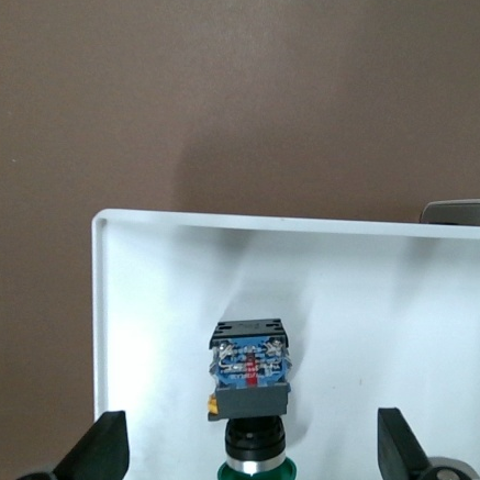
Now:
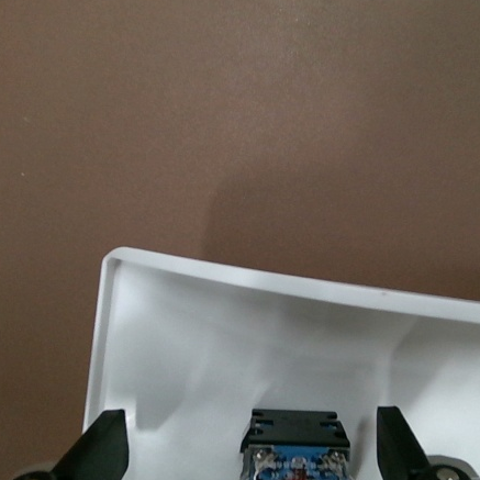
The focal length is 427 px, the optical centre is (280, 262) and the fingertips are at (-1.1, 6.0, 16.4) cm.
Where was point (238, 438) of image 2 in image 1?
[210, 344]
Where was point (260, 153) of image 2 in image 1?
[212, 124]
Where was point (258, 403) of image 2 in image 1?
[223, 316]
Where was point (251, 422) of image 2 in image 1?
[216, 328]
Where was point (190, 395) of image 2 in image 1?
[171, 315]
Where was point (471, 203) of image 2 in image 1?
[391, 150]
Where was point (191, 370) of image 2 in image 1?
[170, 298]
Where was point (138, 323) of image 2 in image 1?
[127, 265]
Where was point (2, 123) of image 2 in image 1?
out of view
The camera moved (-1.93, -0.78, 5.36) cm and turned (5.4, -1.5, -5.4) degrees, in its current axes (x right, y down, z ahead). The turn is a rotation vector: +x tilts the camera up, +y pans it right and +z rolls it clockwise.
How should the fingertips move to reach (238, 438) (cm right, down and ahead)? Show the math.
In image 1: (210, 344)
Lens distortion: small
Corrected for the turn = (210, 344) rotated by (-5.4, 1.5, 5.4) degrees = (211, 379)
Shift in y = 379 - 438 = -59 px
Pixels from centre = 379 - 262 = 117 px
Depth = (focal length × move down - pixels from centre × move ahead) / shift = (427 × (-0.78) - 117 × 5.36) / (-59) = (-333.06 - 627.12) / (-59) = -960.18 / (-59) = 16.3 cm
Right of the camera = (x - centre x) × depth / focal length = (238 - 280) × 16.3 / 427 = -1.6 cm
Down from the camera = (y - centre y) × depth / focal length = (438 - 262) × 16.3 / 427 = 6.7 cm
From the fingertips = (right, down, depth) - fingertips = (-1.6, 6.7, 16.3) - (-1.1, 6.0, 16.4) = (-0.5, 0.7, -0.1) cm
Is that point where the fingertips would close? yes
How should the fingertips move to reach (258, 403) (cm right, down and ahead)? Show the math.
In image 1: (223, 316)
Lens distortion: small
Corrected for the turn = (223, 316) rotated by (-5.4, 1.5, 5.4) degrees = (227, 352)
Shift in y = 352 - 403 = -51 px
Pixels from centre = 352 - 262 = 90 px
Depth = (focal length × move down - pixels from centre × move ahead) / shift = (427 × (-0.78) - 90 × 5.36) / (-51) = (-333.06 - 482.4) / (-51) = -815.46 / (-51) = 16.0 cm
Right of the camera = (x - centre x) × depth / focal length = (258 - 280) × 16.0 / 427 = -0.8 cm
Down from the camera = (y - centre y) × depth / focal length = (403 - 262) × 16.0 / 427 = 5.3 cm
From the fingertips = (right, down, depth) - fingertips = (-0.8, 5.3, 16.0) - (-1.1, 6.0, 16.4) = (0.3, -0.7, -0.4) cm
Is that point where the fingertips would close? yes
